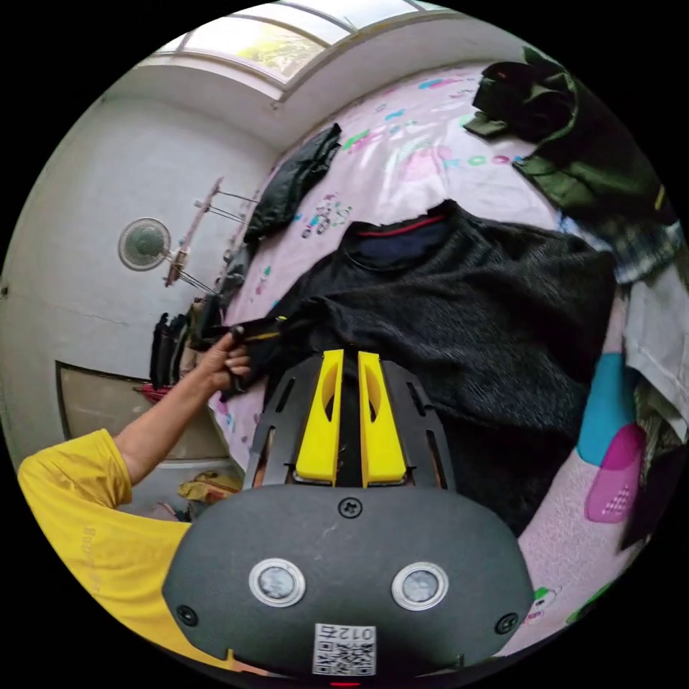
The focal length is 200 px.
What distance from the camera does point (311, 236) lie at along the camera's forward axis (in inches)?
22.07

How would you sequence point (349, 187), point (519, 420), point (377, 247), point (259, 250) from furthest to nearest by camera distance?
1. point (259, 250)
2. point (349, 187)
3. point (377, 247)
4. point (519, 420)

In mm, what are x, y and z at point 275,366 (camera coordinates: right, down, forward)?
(-168, 35, 467)

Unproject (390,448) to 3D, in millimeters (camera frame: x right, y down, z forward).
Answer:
(16, 35, 66)

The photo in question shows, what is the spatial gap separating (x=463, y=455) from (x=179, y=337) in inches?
57.99

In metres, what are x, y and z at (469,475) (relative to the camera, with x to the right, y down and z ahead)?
(0.151, 0.152, 0.194)

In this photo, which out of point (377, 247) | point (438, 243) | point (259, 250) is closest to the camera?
point (438, 243)

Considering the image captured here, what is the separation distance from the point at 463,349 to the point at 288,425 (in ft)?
0.744

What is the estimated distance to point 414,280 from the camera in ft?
0.923

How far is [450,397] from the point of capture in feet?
0.733

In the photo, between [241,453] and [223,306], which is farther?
[223,306]

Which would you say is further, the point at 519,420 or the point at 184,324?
the point at 184,324

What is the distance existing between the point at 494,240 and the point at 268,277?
71.8 centimetres

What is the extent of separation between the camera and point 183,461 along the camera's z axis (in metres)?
1.658

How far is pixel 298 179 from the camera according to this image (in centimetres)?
63.0

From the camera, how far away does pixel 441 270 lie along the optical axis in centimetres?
26.3

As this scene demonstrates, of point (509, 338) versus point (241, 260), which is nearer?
point (509, 338)

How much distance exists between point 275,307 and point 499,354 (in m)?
0.564

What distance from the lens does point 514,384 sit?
0.589ft

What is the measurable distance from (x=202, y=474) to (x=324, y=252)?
2.695 metres

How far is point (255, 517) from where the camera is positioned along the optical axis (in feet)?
0.129

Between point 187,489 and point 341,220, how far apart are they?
8.993ft

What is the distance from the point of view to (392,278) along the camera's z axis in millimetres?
323
